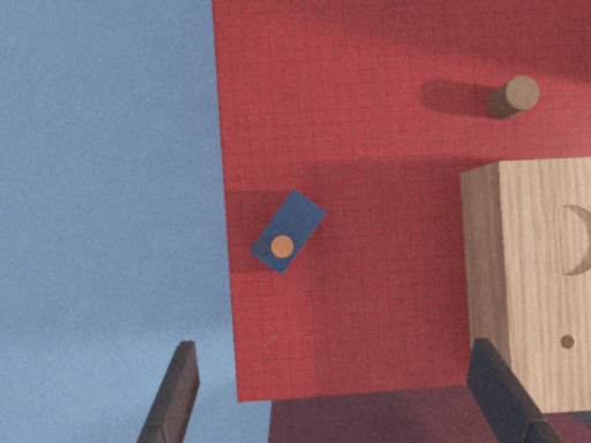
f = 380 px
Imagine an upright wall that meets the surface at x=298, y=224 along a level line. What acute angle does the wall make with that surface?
90 degrees
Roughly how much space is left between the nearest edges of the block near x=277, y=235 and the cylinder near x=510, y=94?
18 cm
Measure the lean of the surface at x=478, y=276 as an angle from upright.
0 degrees
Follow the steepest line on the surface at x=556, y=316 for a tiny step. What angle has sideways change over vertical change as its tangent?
90 degrees
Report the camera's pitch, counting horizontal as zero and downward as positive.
88 degrees
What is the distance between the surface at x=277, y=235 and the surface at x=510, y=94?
23 cm
